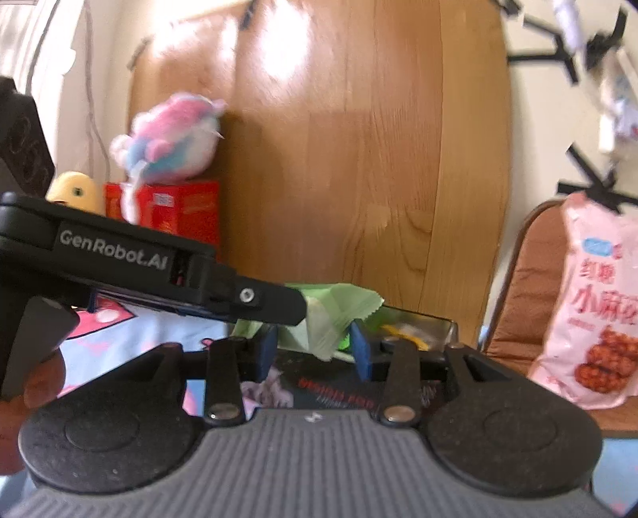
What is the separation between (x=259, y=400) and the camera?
24.6 centimetres

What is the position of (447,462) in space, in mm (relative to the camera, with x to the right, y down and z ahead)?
(24, 37, 40)

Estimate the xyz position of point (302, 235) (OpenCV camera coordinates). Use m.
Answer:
(-0.012, -0.031, 0.425)

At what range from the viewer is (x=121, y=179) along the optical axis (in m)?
0.622

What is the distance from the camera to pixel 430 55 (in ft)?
0.939

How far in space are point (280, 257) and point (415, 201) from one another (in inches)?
8.46

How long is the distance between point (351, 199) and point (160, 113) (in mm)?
300

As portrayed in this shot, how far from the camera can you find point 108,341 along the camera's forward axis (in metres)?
0.306

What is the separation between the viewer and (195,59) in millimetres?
441

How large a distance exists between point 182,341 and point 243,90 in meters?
0.386

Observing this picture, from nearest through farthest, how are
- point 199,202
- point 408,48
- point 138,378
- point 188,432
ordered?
point 188,432, point 138,378, point 408,48, point 199,202

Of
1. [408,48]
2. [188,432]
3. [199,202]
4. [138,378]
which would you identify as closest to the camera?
[188,432]

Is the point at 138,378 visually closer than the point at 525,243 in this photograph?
Yes

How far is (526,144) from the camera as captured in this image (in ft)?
0.911

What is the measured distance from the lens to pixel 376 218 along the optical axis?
372mm

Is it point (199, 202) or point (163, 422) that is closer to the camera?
point (163, 422)

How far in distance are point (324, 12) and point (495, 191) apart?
344mm

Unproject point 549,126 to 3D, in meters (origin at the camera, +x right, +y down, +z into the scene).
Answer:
(0.299, -0.164, 0.257)

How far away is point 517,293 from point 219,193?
470mm

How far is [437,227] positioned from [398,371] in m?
0.302

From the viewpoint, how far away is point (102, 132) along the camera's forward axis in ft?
1.992

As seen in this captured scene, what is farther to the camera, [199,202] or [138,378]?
[199,202]

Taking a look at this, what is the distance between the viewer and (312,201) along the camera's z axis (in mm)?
405
